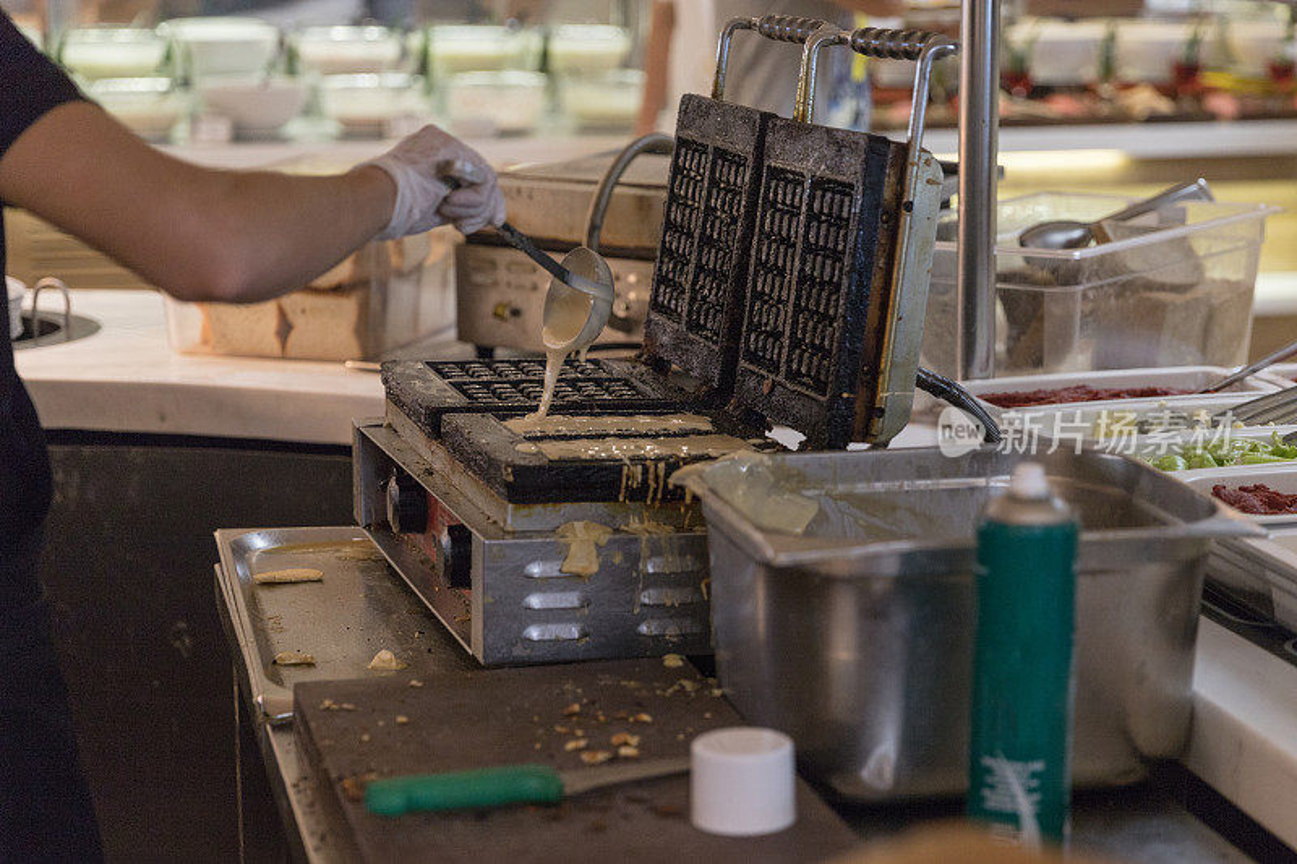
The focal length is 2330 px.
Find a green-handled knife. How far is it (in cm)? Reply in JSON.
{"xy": [505, 785], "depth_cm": 148.5}
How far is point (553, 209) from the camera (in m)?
2.750
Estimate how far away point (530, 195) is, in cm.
276.5
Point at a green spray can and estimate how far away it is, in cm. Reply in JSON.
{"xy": [1023, 663], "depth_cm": 140.9}
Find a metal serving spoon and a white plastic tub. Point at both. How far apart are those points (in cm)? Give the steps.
Metal serving spoon: at (565, 281), depth ≈ 199.0 cm
White plastic tub: at (1119, 383), depth ≈ 242.2 cm
Difference across the image ≈ 56.5 cm
Depth difference = 242.2 - 199.0 = 43.2 cm
Total distance = √(difference across the image² + depth difference²) = √(56.5² + 43.2²) = 71.1 cm
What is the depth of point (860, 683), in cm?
151.5
